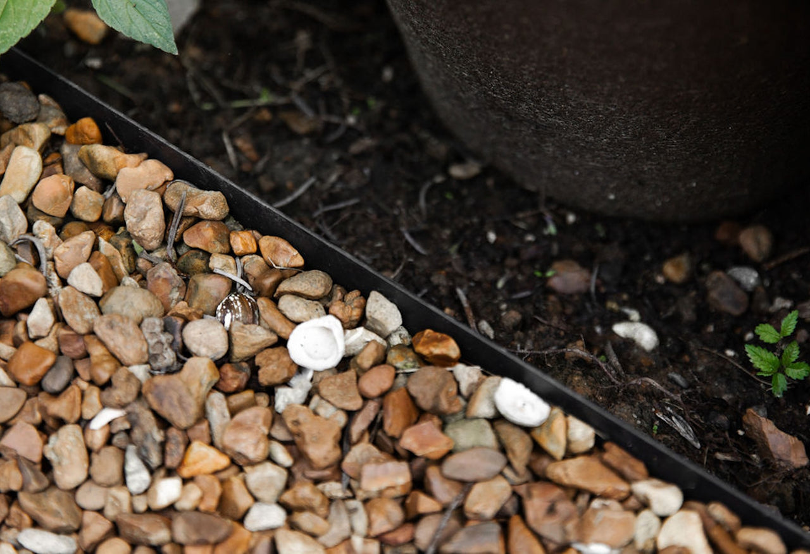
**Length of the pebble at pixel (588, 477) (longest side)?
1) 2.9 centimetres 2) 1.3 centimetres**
1)

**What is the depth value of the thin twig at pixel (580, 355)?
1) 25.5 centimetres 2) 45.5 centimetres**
2)

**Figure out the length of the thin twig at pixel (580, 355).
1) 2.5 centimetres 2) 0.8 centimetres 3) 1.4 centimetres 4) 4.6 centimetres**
4)

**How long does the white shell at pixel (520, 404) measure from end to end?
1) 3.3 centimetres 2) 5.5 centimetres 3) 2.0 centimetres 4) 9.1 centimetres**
3)

